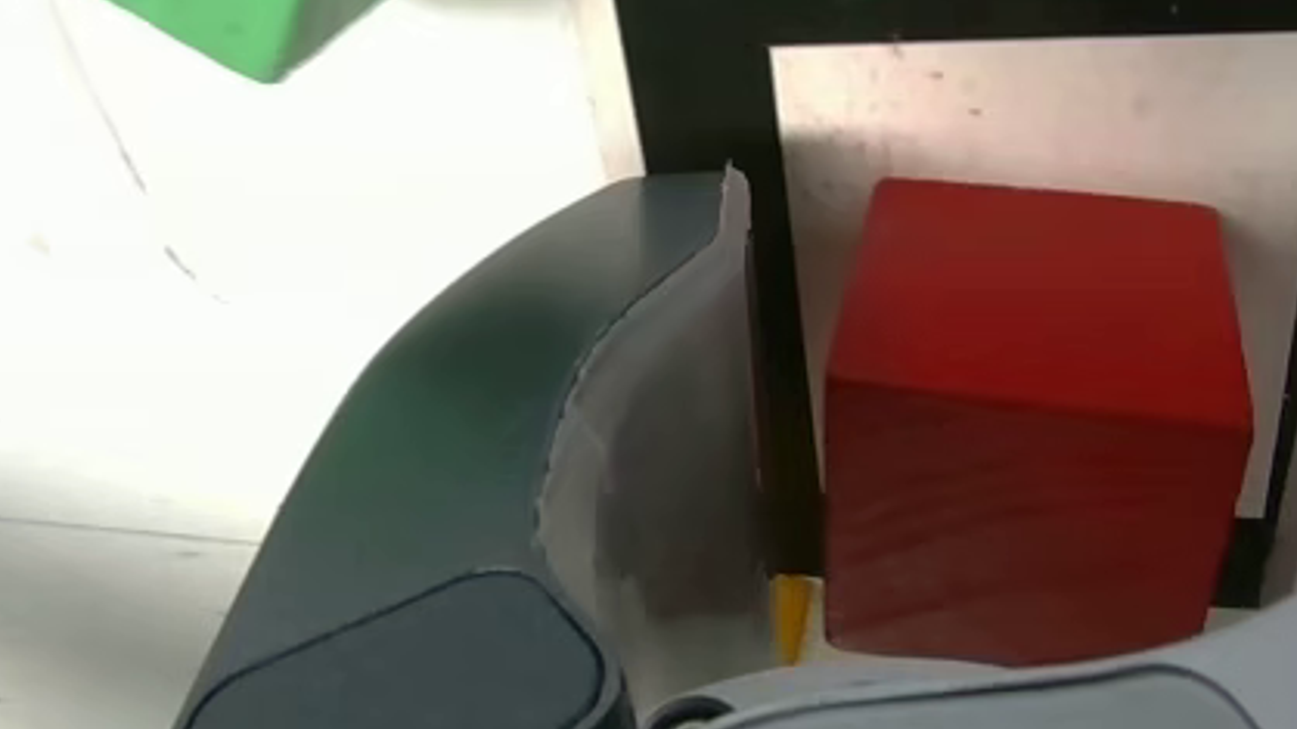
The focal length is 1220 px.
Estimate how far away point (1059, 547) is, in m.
0.12
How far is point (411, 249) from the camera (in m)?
0.17
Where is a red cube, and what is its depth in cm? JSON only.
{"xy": [1037, 373], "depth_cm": 11.8}
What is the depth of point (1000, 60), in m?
0.14
